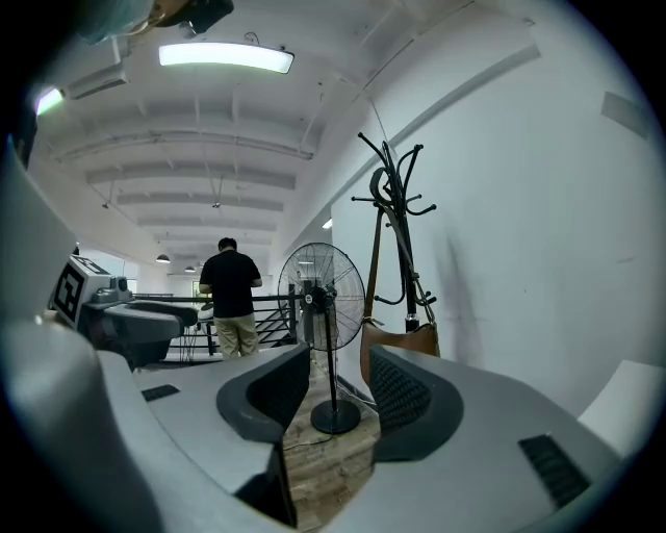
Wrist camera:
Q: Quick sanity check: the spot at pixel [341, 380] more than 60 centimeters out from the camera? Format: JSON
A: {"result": true}
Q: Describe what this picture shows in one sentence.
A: A wide-angle view past a gripper's jaws shows a white-walled indoor space with a standing fan, a coat rack holding a brown bag, and a person facing away near a railing.
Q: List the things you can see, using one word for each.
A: Person, fan, rack, bag, railing, lights, gripper, wall, floor
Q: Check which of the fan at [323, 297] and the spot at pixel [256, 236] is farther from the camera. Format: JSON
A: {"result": "spot at pixel [256, 236]"}
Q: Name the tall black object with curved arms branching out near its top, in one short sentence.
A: It is a coat rack.
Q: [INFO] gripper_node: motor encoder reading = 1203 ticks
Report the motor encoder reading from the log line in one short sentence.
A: The motor encoder reading is 1203 ticks.
